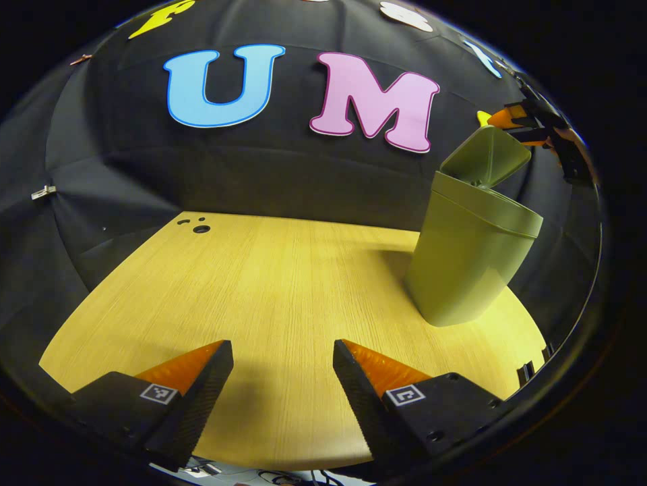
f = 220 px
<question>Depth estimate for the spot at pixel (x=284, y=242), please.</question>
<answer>58.3 cm</answer>
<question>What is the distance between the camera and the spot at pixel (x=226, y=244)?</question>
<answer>52.4 cm</answer>
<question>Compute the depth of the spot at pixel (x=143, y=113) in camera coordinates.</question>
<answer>34.1 cm</answer>
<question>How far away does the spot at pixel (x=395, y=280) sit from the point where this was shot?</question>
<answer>50.7 cm</answer>
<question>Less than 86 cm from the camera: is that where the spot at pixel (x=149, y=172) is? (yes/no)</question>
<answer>Yes</answer>
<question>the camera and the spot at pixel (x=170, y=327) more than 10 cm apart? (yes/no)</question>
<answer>Yes</answer>
